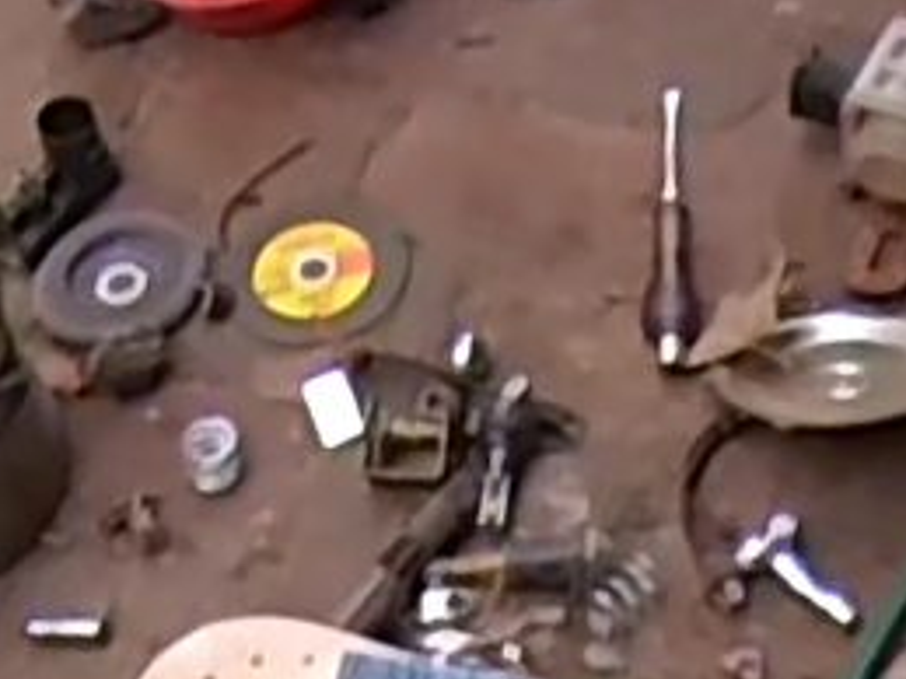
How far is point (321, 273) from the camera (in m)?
1.097
